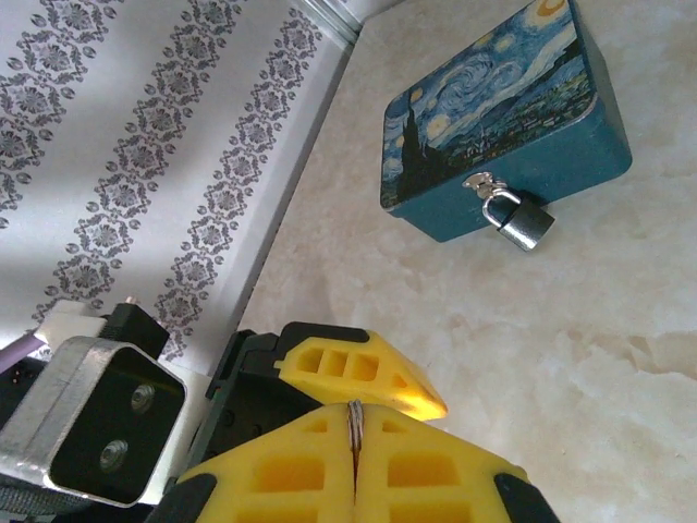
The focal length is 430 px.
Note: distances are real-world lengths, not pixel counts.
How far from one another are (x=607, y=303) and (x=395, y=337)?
179mm

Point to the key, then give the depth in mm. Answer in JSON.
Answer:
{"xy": [355, 427], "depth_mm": 79}

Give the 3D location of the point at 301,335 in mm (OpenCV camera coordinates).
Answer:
(-20, 29, 178)

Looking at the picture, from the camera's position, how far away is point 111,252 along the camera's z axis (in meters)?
0.585

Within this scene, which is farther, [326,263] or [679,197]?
[326,263]

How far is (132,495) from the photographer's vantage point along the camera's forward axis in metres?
0.137

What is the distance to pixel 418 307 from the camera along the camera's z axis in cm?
39.0

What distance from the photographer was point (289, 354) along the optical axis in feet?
0.569

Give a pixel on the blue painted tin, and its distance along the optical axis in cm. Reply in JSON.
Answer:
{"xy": [501, 104], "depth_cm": 30.2}

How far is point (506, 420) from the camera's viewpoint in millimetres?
294

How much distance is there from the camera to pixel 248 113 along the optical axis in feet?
2.223

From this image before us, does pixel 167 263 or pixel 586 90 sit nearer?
pixel 586 90

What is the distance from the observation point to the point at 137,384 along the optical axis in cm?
13.7

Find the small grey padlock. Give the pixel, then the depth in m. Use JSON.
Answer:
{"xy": [521, 221], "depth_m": 0.316}

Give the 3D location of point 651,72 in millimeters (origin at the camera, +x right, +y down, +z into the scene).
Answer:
(221, -141, 309)

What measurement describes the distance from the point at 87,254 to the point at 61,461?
53.4 centimetres

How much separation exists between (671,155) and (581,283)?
101 millimetres

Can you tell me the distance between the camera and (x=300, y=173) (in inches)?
29.06

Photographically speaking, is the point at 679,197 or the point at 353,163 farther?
the point at 353,163

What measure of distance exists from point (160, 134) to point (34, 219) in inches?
7.68
